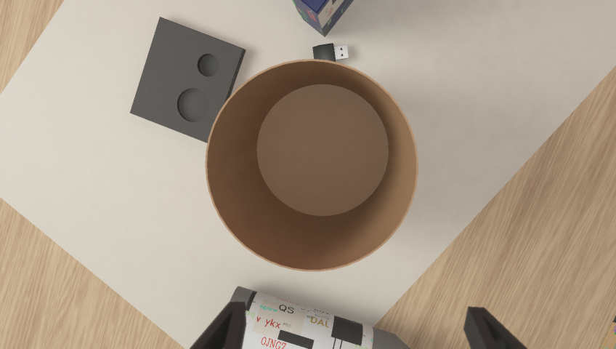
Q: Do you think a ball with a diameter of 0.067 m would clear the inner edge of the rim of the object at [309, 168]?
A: yes
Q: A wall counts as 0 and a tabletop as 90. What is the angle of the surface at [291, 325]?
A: 39 deg
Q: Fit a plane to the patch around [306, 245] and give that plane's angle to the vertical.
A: 2 deg
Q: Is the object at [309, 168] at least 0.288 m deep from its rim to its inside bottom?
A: no
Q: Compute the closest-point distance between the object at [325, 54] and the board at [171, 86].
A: 0.062 m
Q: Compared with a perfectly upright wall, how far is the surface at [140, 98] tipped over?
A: 90 deg
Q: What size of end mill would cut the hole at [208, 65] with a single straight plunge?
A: 0.020 m
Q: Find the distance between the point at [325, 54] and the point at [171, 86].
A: 0.145 m
